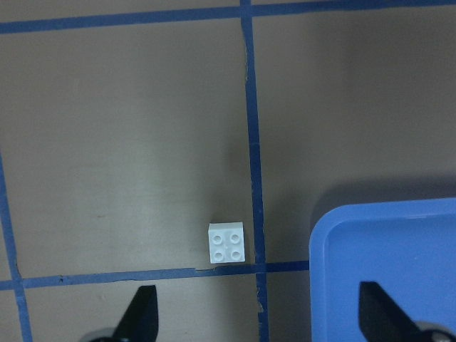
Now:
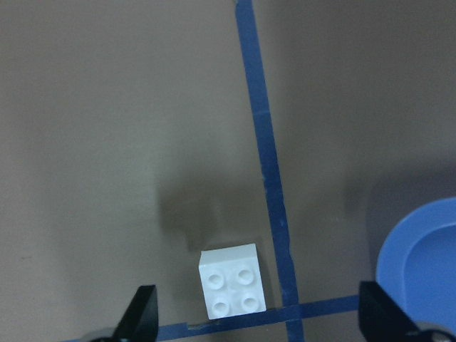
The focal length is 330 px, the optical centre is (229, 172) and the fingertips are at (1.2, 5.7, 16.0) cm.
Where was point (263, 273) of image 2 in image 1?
[245, 240]
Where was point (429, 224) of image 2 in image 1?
[340, 218]
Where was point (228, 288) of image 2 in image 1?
[224, 245]
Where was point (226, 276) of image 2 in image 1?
[223, 238]
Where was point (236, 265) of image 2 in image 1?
[230, 232]
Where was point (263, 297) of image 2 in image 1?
[243, 252]
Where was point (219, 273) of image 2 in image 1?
[220, 235]
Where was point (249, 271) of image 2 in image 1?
[237, 236]
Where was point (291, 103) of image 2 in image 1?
[272, 140]
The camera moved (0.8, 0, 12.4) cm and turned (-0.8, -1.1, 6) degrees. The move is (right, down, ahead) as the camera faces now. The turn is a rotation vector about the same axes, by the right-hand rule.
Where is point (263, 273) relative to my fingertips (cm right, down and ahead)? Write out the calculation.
Same point in image 1: (245, 240)
Lens distortion: small
Without the rotation = (245, 240) rotated by (0.8, 1.1, -6) degrees = (258, 233)
Disparity in y = 233 - 273 = -40 px
Pixels from centre = 233 - 172 = 61 px
Depth = (focal length · move down - pixels from centre · move ahead) / disparity = (330 · 0 - 61 · 12.4) / (-40) = (0 - 756.4) / (-40) = -756.4 / (-40) = 18.9 cm
Right of the camera = (x - centre x) · depth / focal length = (263 - 229) · 18.9 / 330 = 1.9 cm
Down from the camera = (y - centre y) · depth / focal length = (273 - 172) · 18.9 / 330 = 5.8 cm
Offset = (right, down, depth) - fingertips = (1.9, 5.8, 18.9) - (1.2, 5.7, 16.0) = (0.7, 0.1, 2.9) cm
Between the fingers? no
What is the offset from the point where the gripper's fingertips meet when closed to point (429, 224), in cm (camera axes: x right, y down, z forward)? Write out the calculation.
Same point in image 1: (340, 218)
Lens distortion: small
Without the rotation = (340, 218) rotated by (0.8, 1.1, -6) degrees = (351, 201)
Disparity in x = 351 - 429 = -78 px
Pixels from centre = 351 - 229 = 122 px
Depth = (focal length · move right - pixels from centre · move ahead) / disparity = (330 · 0.8 - 122 · 12.4) / (-78) = (264 - 1512.8) / (-78) = -1248.8 / (-78) = 16.0 cm
Right of the camera = (x - centre x) · depth / focal length = (429 - 229) · 16.0 / 330 = 9.7 cm
Down from the camera = (y - centre y) · depth / focal length = (224 - 172) · 16.0 / 330 = 2.5 cm
Offset = (right, down, depth) - fingertips = (9.7, 2.5, 16.0) - (1.2, 5.7, 16.0) = (8.5, -3.2, 0.0) cm
Between the fingers? no
